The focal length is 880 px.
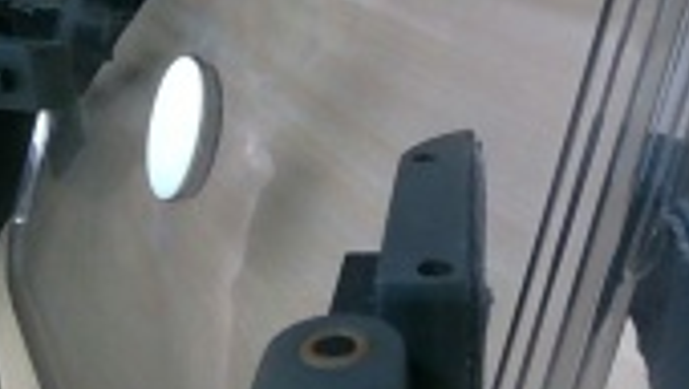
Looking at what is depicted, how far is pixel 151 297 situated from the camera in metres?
0.277

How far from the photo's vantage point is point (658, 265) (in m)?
0.084

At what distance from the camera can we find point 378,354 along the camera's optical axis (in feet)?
0.229

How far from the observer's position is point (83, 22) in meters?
0.355

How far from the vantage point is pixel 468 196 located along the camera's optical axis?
8.9cm

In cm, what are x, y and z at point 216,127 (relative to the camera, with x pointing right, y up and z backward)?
(-3.9, 2.1, -28.4)

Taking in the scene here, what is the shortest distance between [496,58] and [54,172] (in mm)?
226

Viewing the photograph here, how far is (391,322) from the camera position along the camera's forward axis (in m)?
0.075

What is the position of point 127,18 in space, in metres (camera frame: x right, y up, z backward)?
(-0.082, 0.069, -0.353)

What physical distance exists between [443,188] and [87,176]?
10.83 inches

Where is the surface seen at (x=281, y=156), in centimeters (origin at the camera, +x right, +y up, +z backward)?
(-1.7, 1.1, -25.1)

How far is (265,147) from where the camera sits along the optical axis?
0.259 meters

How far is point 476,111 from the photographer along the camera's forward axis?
0.194m

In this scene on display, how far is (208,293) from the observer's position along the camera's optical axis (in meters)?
0.252
